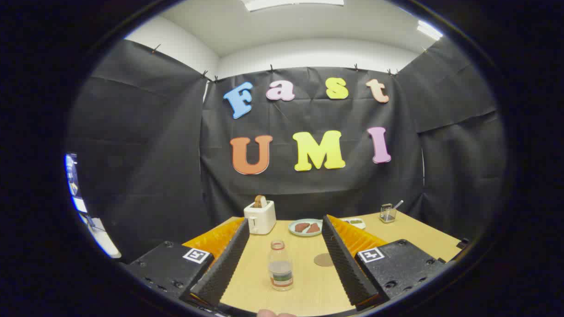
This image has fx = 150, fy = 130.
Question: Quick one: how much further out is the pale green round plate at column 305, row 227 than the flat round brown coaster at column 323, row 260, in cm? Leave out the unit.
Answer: 28.4

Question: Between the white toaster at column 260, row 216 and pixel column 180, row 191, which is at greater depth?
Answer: pixel column 180, row 191

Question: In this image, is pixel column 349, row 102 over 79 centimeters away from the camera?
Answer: Yes.

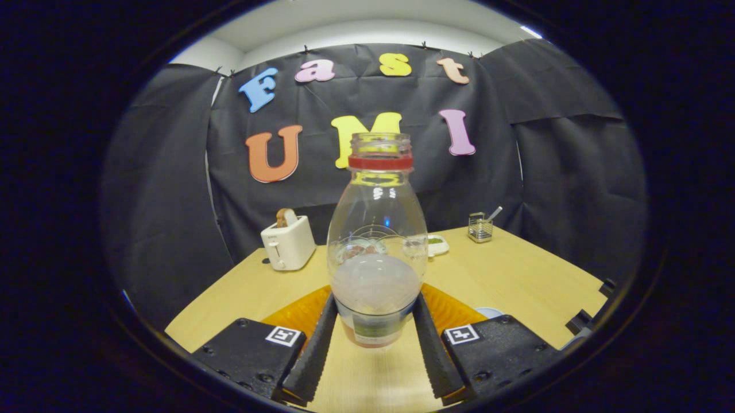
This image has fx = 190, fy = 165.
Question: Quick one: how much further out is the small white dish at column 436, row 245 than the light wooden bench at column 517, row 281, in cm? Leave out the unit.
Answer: 27.4

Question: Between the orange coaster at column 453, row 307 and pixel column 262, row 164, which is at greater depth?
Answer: pixel column 262, row 164

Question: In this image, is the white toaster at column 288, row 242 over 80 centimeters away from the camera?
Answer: No.

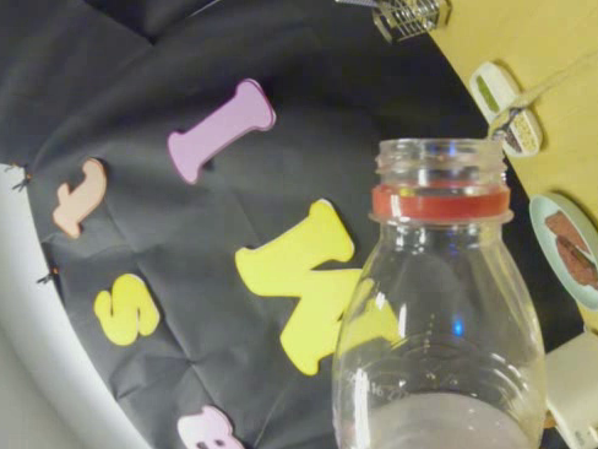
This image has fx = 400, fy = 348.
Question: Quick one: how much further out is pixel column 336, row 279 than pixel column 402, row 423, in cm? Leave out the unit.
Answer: 82.6

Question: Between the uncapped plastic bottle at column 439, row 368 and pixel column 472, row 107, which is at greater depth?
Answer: pixel column 472, row 107

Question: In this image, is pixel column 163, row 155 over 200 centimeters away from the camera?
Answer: No.

